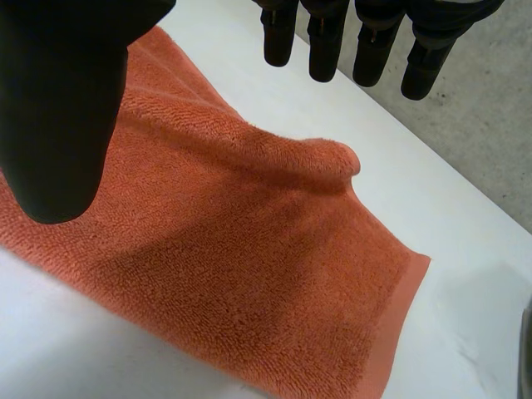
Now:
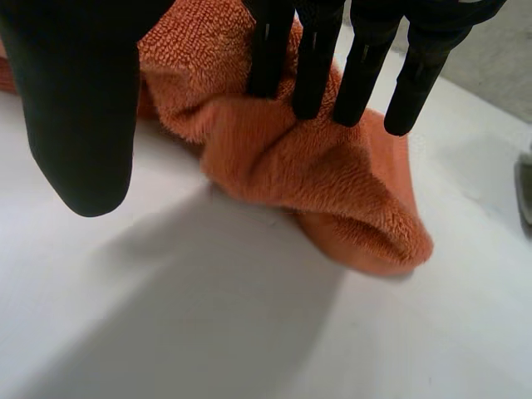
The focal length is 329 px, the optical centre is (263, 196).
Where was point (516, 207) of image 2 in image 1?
[517, 376]
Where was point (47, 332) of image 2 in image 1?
out of view
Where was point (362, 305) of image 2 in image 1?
out of view
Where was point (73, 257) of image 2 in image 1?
out of view
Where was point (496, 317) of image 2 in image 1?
out of view
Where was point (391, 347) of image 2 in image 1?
out of view
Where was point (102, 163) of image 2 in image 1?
on the gripper
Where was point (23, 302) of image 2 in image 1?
out of view
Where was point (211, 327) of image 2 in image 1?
out of view
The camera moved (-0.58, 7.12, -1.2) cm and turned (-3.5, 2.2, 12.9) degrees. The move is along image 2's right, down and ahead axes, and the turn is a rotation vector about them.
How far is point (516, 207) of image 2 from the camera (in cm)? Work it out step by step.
Match in image 1: (517, 376)
Lens distortion: small
Corrected for the turn = (517, 376) rotated by (3.5, -2.2, -12.9) degrees = (521, 290)
Shift in y = 290 - 207 = 83 px
Pixels from centre = 290 - 196 = 94 px
Depth = (focal length × move down - pixels from centre × move ahead) / shift = (329 × 7.12 - 94 × (-1.2)) / 83 = (2342.48 - (-112.8)) / 83 = 2455.28 / 83 = 29.6 cm
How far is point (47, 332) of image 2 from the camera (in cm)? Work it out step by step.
Match in image 1: out of view, so can't triangulate
Estimated depth ≈ 13.3 cm
